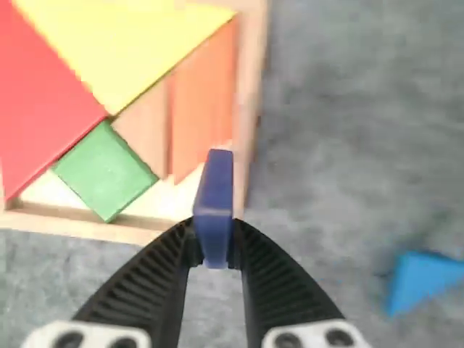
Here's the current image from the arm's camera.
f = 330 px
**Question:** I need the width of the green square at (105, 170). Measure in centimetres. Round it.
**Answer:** 3

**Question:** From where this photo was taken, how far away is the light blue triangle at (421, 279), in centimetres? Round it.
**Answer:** 16

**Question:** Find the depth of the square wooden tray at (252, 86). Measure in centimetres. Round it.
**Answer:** 14

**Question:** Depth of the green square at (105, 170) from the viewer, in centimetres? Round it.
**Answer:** 15

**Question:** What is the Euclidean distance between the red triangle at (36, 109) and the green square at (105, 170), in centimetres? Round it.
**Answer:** 4

